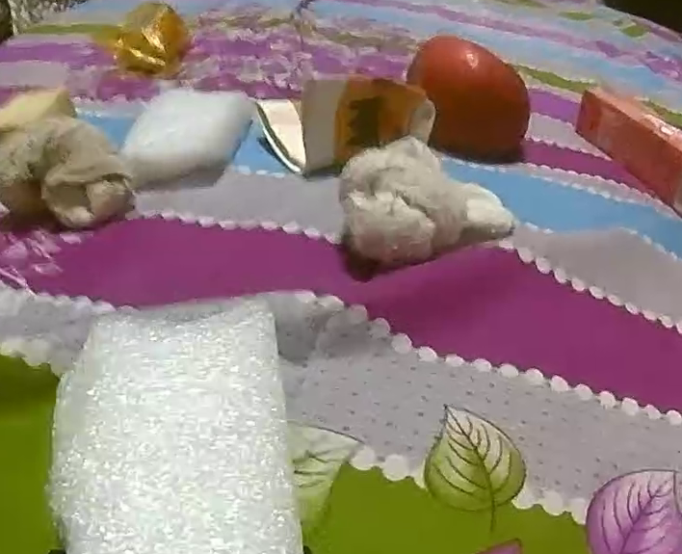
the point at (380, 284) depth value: 201 mm
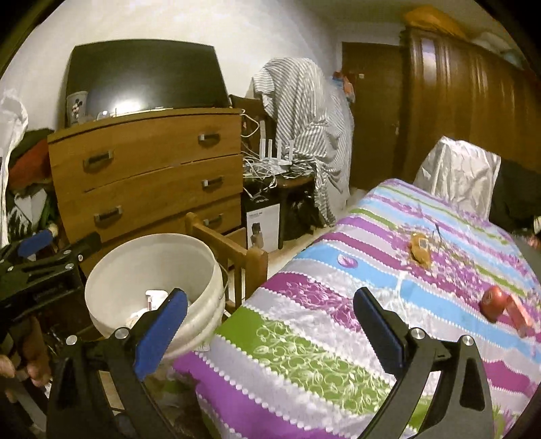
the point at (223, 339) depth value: 230 mm
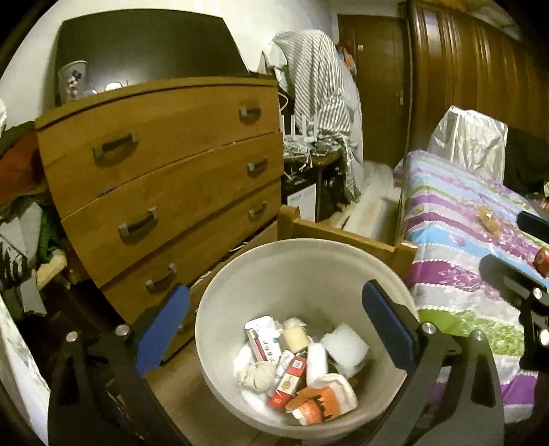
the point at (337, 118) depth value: 1194 mm
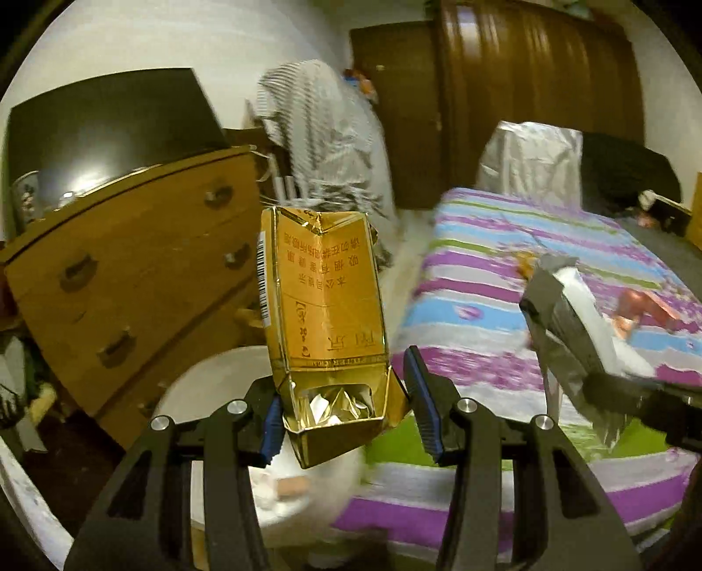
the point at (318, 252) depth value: 103 mm
